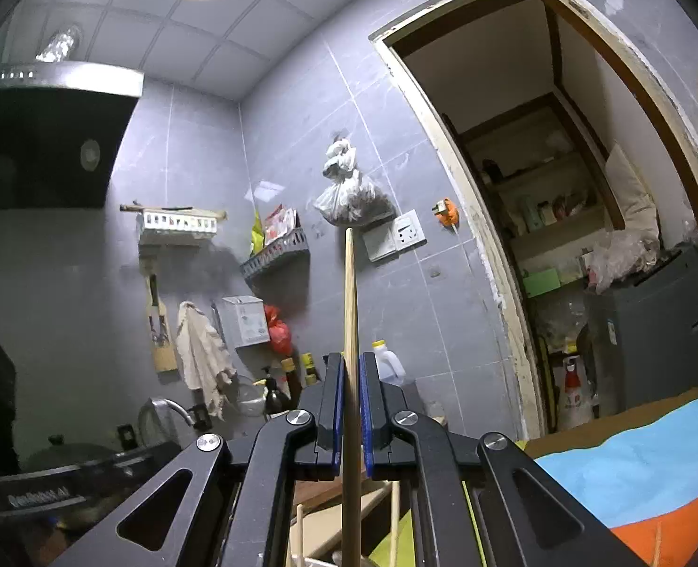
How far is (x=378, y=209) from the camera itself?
746 mm

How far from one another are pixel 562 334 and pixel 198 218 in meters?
2.002

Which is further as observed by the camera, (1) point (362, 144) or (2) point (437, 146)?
(1) point (362, 144)

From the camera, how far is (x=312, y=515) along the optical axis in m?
0.378

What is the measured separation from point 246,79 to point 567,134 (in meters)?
1.975

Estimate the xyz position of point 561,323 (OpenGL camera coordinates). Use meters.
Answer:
(1.342, -0.246, -1.452)

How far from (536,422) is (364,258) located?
660 millimetres

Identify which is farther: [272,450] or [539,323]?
[539,323]

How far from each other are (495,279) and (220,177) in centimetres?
105.6

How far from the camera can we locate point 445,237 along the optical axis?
0.687 m

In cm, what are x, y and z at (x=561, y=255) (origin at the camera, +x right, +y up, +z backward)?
(138.2, 18.6, -150.3)

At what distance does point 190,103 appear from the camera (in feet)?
3.276

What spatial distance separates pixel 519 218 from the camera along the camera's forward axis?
163.5 cm

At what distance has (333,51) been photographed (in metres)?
0.870

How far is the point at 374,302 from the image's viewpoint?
2.663ft

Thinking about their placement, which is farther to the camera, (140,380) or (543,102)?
(543,102)

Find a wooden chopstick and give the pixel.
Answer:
[349, 301]

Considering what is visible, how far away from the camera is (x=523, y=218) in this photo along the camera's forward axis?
1.626 m
